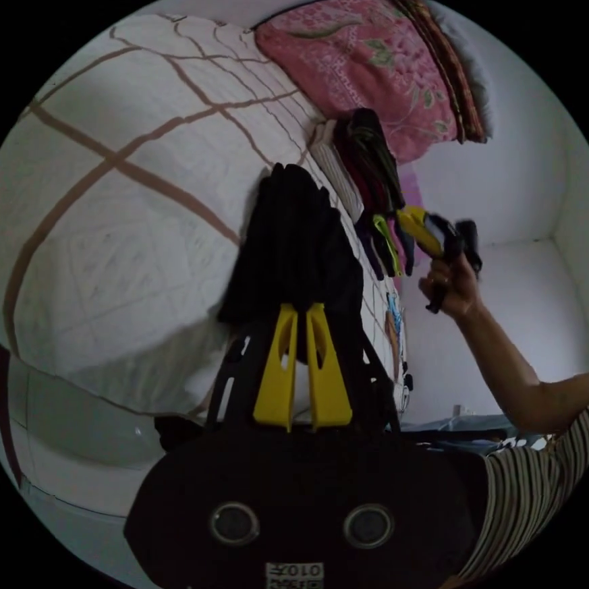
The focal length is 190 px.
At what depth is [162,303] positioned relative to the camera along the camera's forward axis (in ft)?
0.462

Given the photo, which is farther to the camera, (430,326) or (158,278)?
(430,326)

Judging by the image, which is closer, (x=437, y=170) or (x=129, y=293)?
(x=129, y=293)

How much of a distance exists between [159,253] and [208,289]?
0.197ft

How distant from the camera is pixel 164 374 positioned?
13.4 centimetres

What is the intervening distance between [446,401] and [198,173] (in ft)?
7.737

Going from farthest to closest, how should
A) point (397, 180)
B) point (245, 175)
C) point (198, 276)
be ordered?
point (397, 180), point (245, 175), point (198, 276)

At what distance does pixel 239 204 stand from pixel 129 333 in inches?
8.08

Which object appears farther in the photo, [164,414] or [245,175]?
[245,175]

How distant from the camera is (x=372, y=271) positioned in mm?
949

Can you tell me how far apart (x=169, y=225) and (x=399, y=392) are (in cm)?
177.7

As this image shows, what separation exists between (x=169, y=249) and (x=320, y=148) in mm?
624

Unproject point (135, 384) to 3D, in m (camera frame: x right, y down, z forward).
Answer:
(-0.135, 0.073, 0.114)

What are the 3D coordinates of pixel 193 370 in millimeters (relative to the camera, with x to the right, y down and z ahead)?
(-96, 71, 156)

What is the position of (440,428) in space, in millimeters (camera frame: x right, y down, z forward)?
(713, 636, 598)

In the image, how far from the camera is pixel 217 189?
20.9 centimetres

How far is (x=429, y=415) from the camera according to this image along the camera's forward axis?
1.382 m

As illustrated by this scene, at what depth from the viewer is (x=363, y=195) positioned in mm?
664

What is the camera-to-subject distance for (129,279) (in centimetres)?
11.9

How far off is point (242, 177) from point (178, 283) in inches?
7.79

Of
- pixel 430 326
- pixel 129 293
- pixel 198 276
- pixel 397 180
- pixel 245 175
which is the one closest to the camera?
pixel 129 293

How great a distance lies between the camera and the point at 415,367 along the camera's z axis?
1727 mm

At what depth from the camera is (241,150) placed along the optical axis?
26.0 cm
